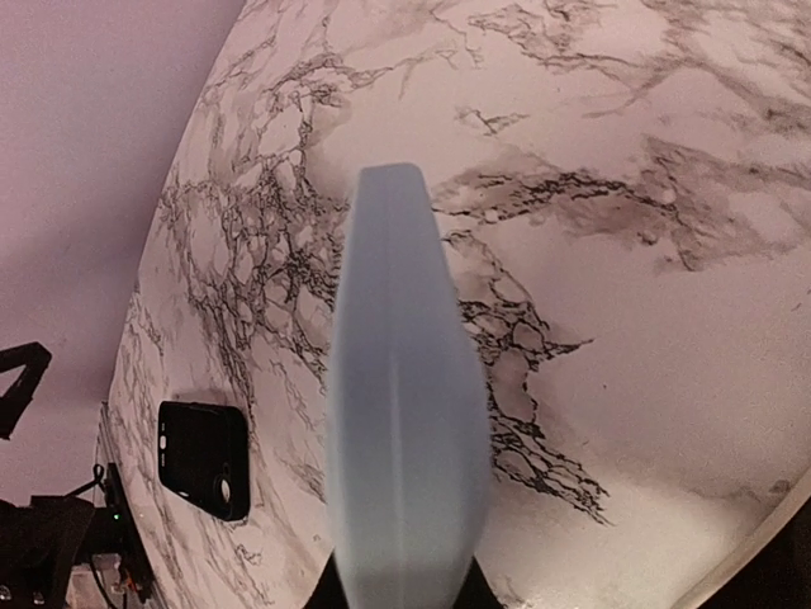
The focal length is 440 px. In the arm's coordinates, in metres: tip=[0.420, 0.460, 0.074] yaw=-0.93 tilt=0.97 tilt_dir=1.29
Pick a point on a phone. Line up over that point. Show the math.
Phone: pixel (200, 437)
Spot straight below the gripper: (514, 485)
Offset right in the picture ≈ -0.232 m
Offset up in the picture ≈ 0.006 m
Picture right, in the arm's axes = (cos(yaw), sin(yaw)) = (cos(-0.93), sin(-0.93)) = (0.598, -0.802)
Picture up, in the arm's axes = (-sin(yaw), cos(yaw)) = (0.802, 0.598)
Move = offset right · picture right + offset up · picture up = -0.232 · (0.598, -0.802) + 0.006 · (0.802, 0.598) = (-0.134, 0.190) m
New position = tip + move = (0.420, 0.460) + (-0.134, 0.190) = (0.286, 0.650) m
Length of the move = √((-0.134)² + 0.190²) = 0.232 m
Lined up before the move (within 0.02 m)? 0.232 ≥ 0.02, so no
